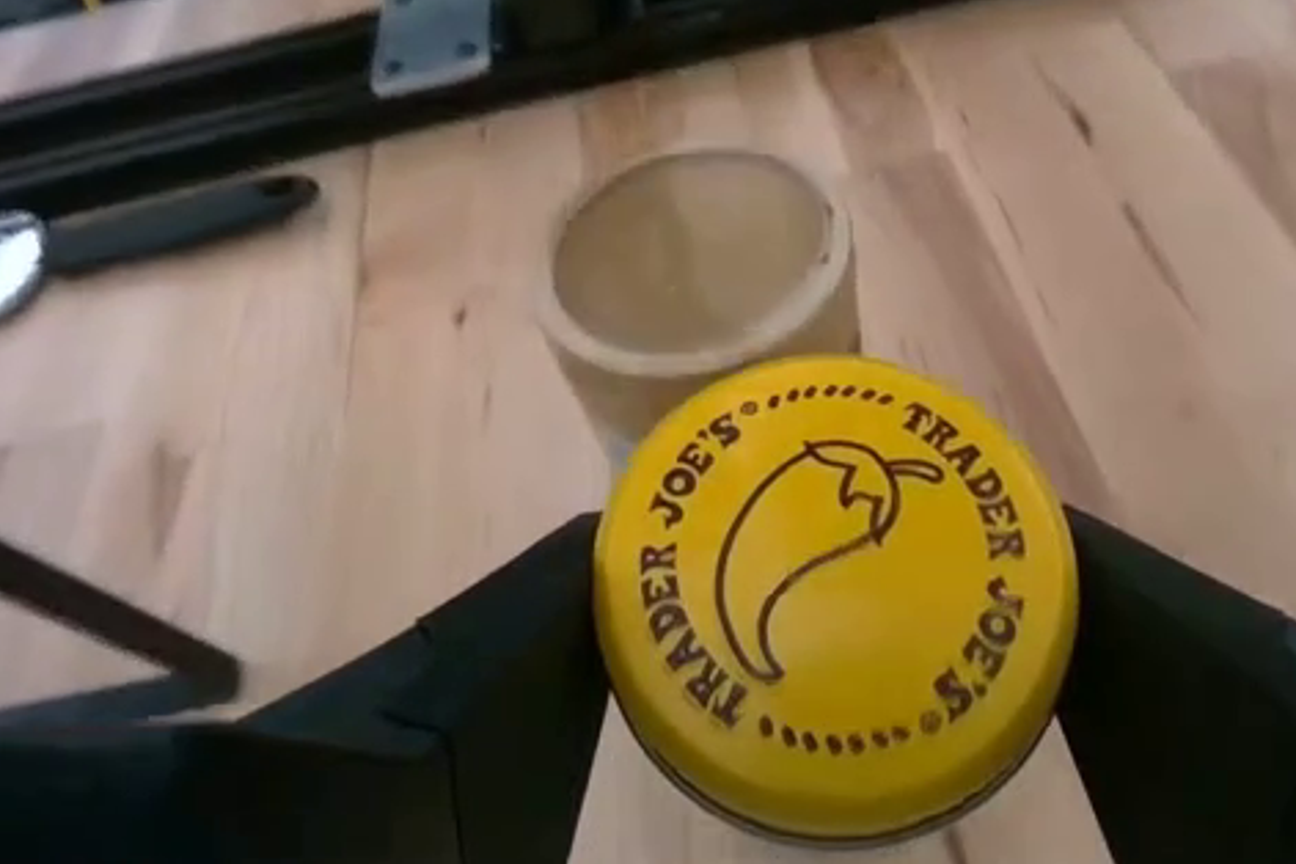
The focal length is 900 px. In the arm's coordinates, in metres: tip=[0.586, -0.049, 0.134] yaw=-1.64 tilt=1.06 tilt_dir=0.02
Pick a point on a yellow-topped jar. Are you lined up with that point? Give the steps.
Yellow-topped jar: pixel (829, 598)
Where the gripper would land if lowered straight down: (832, 550)
Offset right in the picture ≈ 0.000 m
Offset up in the picture ≈ -0.017 m
Picture right, in the arm's axes = (cos(yaw), sin(yaw)) = (cos(-1.64), sin(-1.64)) = (-0.069, -0.998)
Picture up, in the arm's axes = (-sin(yaw), cos(yaw)) = (0.998, -0.069)
Move = offset right · picture right + offset up · picture up = 0.000 · (-0.069, -0.998) + (-0.017) · (0.998, -0.069) = (-0.017, 0.001) m
New position = tip + move = (0.586, -0.049) + (-0.017, 0.001) = (0.569, -0.048) m
Distance to move = √((-0.017)² + 0.001²) = 0.017 m
Lined up (within 0.02 m)? 0.017 < 0.02, so yes
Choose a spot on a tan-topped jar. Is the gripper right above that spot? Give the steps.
Tan-topped jar: pixel (700, 276)
Where the gripper would land if lowered straight down: (832, 550)
Offset right in the picture ≈ -0.021 m
Offset up in the picture ≈ 0.063 m
Picture right, in the arm's axes = (cos(yaw), sin(yaw)) = (cos(-1.64), sin(-1.64)) = (-0.069, -0.998)
Picture up, in the arm's axes = (-sin(yaw), cos(yaw)) = (0.998, -0.069)
Move = offset right · picture right + offset up · picture up = -0.021 · (-0.069, -0.998) + 0.063 · (0.998, -0.069) = (0.064, 0.017) m
New position = tip + move = (0.586, -0.049) + (0.064, 0.017) = (0.650, -0.032) m
Distance to move = √(0.064² + 0.017²) = 0.066 m
Lined up (within 0.02 m)? 0.066 ≥ 0.02, so no
